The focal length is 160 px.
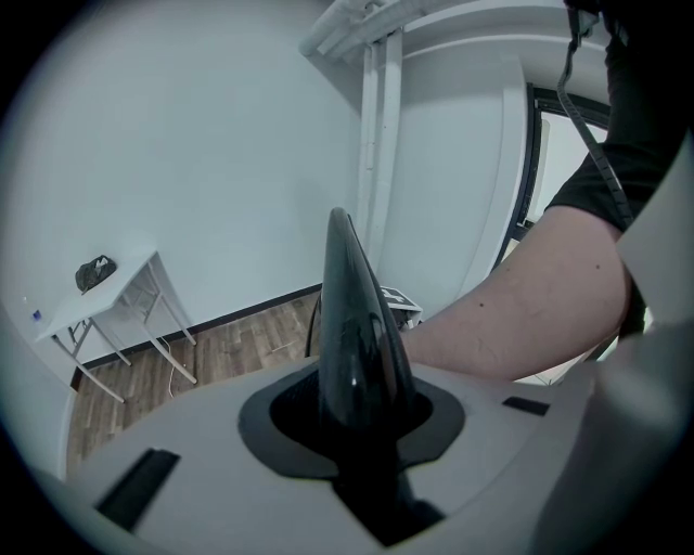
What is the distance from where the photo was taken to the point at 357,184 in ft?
4.332

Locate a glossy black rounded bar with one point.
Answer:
[357,336]

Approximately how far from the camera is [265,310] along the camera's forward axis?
54.33 inches

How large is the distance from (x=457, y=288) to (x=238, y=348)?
1582mm

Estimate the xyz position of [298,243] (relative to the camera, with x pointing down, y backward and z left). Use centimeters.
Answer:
(-28.7, -129.5, 40.7)

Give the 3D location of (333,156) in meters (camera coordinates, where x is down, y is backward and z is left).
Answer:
(-0.941, -1.092, 0.116)

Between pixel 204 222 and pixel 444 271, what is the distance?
5.187 feet

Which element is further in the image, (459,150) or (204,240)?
(204,240)

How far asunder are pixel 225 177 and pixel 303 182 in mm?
530

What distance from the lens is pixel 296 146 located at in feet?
3.018

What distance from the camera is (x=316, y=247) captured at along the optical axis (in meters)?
1.410

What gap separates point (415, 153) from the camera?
83.7 centimetres

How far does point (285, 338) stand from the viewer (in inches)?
45.42

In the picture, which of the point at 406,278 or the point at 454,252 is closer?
the point at 454,252

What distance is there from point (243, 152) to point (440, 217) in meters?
1.276

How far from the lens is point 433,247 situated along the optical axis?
992mm

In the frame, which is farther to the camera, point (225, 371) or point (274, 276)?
point (274, 276)

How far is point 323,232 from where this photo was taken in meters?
1.379
